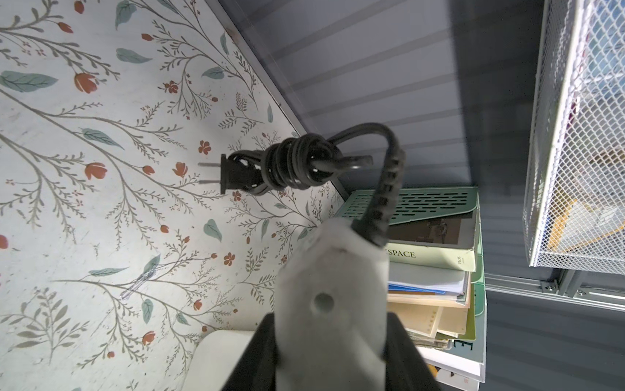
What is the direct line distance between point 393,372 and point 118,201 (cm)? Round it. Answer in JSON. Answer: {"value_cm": 28}
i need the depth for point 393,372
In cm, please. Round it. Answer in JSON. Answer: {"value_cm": 8}
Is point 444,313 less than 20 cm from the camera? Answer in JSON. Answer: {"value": false}
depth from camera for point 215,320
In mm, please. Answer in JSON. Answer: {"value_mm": 330}
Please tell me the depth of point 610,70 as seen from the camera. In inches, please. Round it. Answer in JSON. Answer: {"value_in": 7}
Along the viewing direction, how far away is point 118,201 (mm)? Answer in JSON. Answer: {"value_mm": 252}
